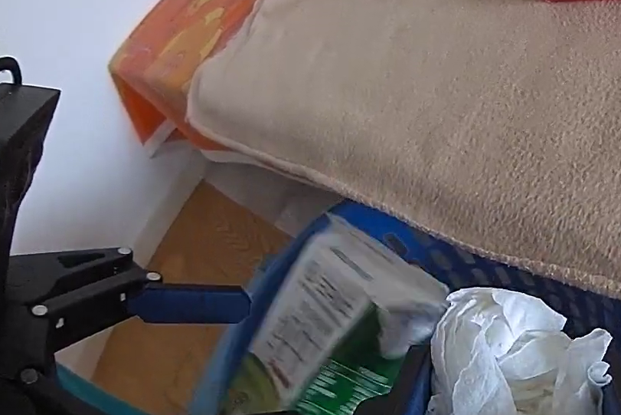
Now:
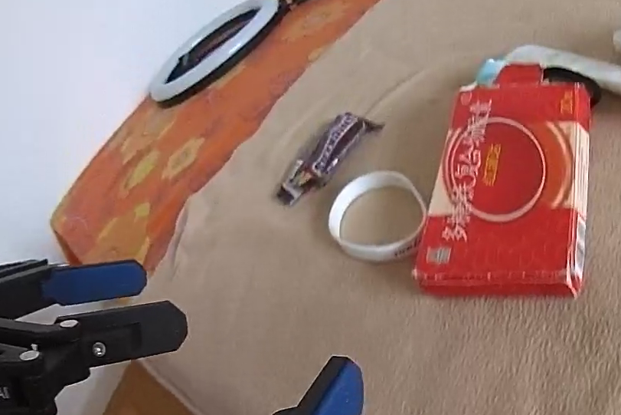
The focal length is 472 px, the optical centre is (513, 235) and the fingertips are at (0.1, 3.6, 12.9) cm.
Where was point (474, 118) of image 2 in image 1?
out of view
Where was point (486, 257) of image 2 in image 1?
out of view
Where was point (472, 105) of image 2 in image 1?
out of view
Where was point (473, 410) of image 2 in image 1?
[596, 88]
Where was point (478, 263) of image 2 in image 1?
out of view
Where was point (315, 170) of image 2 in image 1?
out of view
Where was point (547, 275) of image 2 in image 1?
out of view
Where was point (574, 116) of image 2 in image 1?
out of view
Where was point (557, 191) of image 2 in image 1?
out of view
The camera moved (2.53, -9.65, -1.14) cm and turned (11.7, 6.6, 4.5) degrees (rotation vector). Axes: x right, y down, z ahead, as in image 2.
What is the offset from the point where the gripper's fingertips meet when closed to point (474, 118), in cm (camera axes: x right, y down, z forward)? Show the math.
In image 1: out of view, so can't triangulate
Depth ≈ 26.7 cm
Right of the camera ≈ -2.3 cm
Down from the camera ≈ -6.8 cm
From the fingertips = (right, down, depth) − fingertips = (-2.3, -6.8, 26.7) − (0.1, 3.6, 12.9) = (-2.4, -10.4, 13.8) cm
Between the fingers? no
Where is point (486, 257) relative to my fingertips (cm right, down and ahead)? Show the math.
In image 1: out of view, so can't triangulate
Depth ≈ 21.4 cm
Right of the camera = (x − centre x) × depth ÷ focal length = (486 − 513) × 21.4 ÷ 472 = -1.2 cm
Down from the camera = (y − centre y) × depth ÷ focal length = (257 − 235) × 21.4 ÷ 472 = 1.0 cm
From the fingertips = (right, down, depth) − fingertips = (-1.2, 1.0, 21.4) − (0.1, 3.6, 12.9) = (-1.3, -2.6, 8.5) cm
Between the fingers? no
